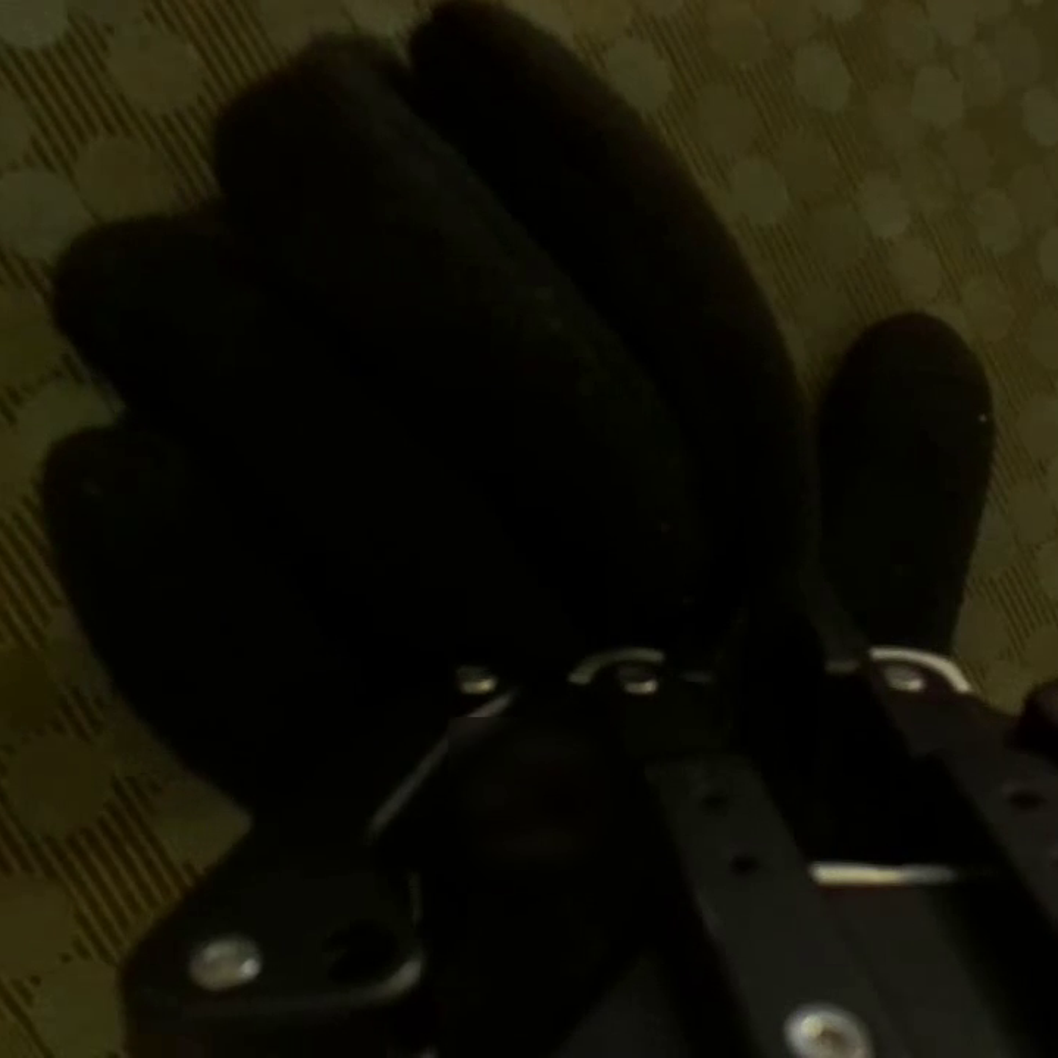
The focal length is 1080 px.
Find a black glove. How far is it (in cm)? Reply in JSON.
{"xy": [453, 465], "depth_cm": 14.8}
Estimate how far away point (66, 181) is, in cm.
16.3
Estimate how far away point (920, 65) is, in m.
0.23
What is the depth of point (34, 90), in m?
0.16
